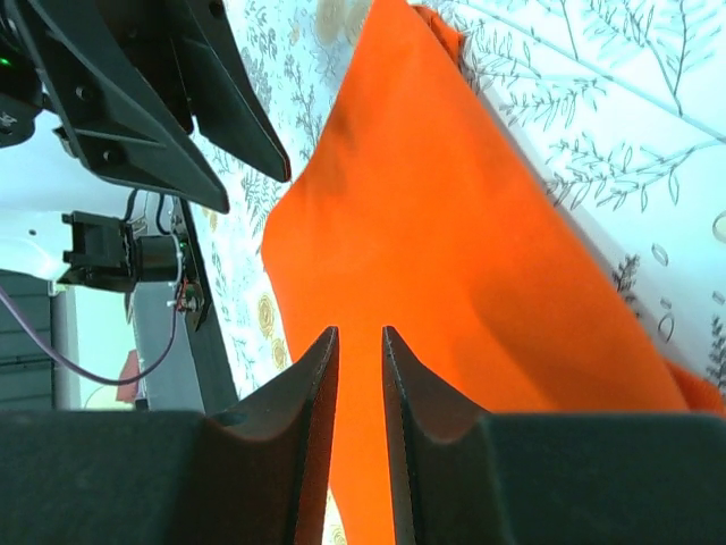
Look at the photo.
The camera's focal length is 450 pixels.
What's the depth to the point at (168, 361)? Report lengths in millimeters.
Close to 725 mm.
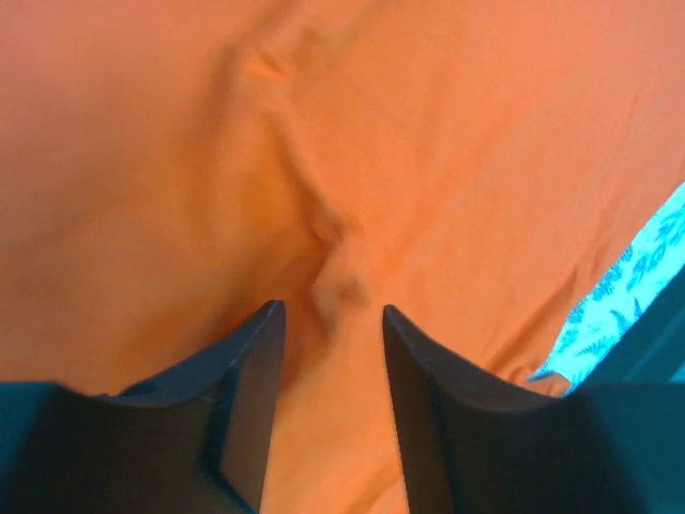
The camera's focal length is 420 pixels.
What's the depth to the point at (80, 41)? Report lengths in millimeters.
Close to 124 mm.
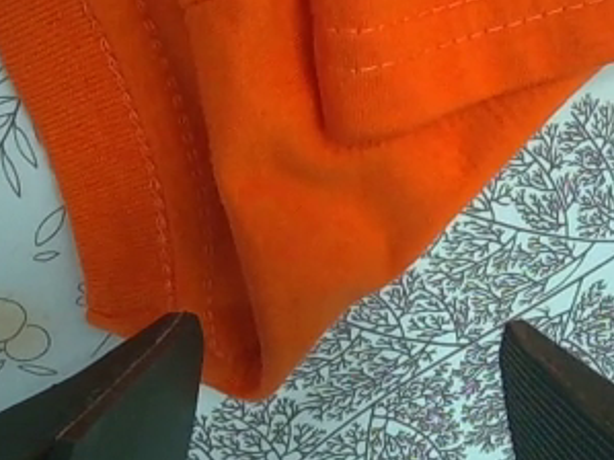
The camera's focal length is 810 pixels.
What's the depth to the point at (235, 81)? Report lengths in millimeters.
Close to 129 mm.
